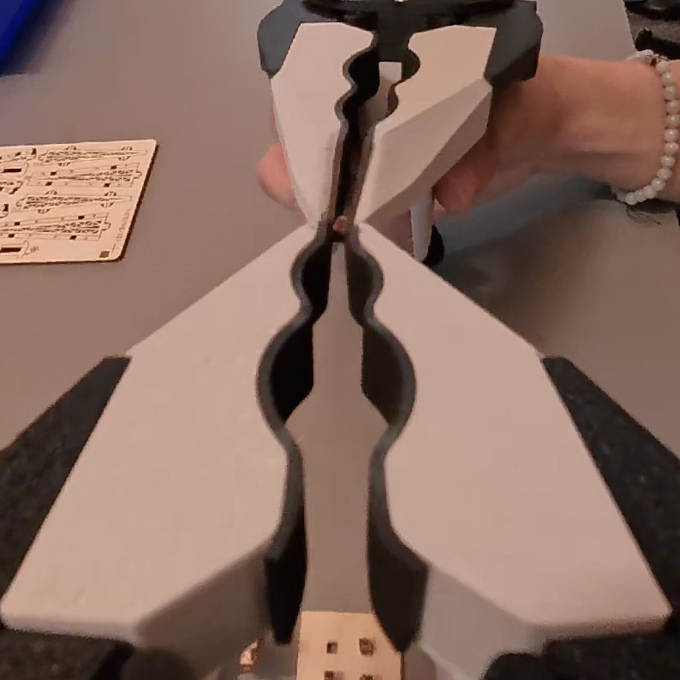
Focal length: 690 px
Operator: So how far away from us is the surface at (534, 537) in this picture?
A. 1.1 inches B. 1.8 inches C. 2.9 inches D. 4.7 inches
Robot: C. 2.9 inches
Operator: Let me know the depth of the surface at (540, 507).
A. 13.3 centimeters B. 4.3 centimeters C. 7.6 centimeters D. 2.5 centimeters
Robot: C. 7.6 centimeters
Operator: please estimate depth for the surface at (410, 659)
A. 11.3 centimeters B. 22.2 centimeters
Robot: B. 22.2 centimeters
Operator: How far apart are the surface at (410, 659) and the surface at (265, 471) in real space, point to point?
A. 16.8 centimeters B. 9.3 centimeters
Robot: A. 16.8 centimeters
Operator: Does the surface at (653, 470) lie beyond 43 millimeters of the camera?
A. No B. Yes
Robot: B. Yes
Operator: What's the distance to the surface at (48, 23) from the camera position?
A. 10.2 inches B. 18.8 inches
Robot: B. 18.8 inches
